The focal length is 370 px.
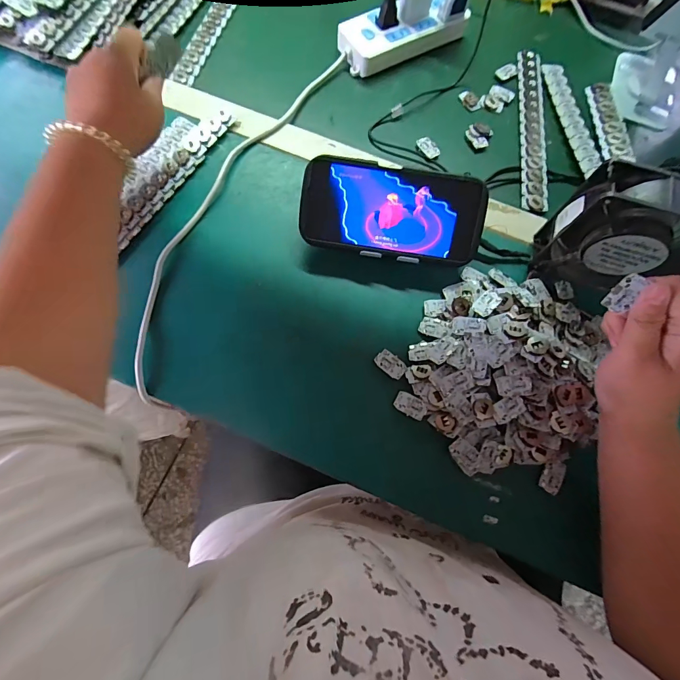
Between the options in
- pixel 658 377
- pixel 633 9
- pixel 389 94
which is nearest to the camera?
pixel 658 377

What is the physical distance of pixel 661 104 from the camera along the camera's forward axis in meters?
0.50

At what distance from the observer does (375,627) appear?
0.633ft

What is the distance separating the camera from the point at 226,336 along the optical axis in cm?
38.1

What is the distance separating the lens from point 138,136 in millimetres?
316

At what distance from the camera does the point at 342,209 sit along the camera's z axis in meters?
0.36

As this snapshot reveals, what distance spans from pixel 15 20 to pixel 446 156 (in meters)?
0.53

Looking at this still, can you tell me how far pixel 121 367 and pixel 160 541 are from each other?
82.0 cm

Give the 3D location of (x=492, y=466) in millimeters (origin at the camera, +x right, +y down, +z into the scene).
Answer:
(135, 112, 331)

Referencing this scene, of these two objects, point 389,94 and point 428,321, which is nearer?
point 428,321

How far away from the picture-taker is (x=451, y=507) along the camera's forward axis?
0.33 metres

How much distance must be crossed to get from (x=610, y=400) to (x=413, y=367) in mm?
154

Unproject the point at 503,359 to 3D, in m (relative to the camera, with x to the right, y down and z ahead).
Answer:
(0.145, 0.017, 0.331)

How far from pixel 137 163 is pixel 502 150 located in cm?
42.3

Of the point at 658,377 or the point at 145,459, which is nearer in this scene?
the point at 658,377

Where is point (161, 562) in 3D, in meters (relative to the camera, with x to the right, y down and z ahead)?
(-0.091, 0.114, 0.191)

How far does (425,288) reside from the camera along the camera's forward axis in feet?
1.26

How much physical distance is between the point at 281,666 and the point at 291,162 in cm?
43.8

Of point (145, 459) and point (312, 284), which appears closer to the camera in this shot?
point (312, 284)

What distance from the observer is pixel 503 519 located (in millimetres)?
329

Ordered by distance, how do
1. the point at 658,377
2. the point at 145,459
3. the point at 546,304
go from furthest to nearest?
1. the point at 145,459
2. the point at 546,304
3. the point at 658,377

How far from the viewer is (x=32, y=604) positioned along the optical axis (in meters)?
0.12

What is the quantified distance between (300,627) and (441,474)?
19.8 cm
